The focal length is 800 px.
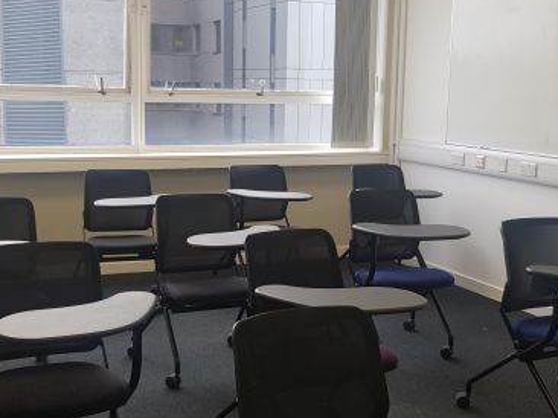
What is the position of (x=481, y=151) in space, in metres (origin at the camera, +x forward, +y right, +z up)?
(5.57, 1.42, 0.40)

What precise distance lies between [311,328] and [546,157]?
335 cm

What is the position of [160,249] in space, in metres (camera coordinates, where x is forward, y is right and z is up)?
(4.14, -0.61, -0.21)

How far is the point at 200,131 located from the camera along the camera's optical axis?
6435 mm

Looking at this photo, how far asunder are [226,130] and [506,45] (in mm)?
2349

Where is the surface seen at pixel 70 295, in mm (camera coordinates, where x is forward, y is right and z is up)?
(2978, -767, -318)

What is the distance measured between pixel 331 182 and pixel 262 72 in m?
1.07

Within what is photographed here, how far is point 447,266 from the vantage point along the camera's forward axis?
6133 millimetres

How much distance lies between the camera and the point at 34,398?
2605mm

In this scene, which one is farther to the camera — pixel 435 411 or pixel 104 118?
pixel 104 118

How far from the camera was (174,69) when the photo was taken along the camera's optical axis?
6.27 m

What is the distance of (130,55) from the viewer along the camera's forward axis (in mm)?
6079

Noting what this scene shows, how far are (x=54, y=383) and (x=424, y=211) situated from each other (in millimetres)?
4047

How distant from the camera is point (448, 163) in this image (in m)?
5.90

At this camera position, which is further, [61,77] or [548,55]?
[61,77]

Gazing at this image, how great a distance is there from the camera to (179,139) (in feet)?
20.9

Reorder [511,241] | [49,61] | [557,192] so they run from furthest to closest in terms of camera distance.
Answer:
1. [49,61]
2. [557,192]
3. [511,241]

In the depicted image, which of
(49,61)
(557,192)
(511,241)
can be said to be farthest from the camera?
(49,61)

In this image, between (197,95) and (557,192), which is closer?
(557,192)

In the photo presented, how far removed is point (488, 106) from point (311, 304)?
3184mm

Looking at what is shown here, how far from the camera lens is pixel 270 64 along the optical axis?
6600 mm

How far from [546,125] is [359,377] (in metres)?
3.35

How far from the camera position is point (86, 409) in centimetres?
260
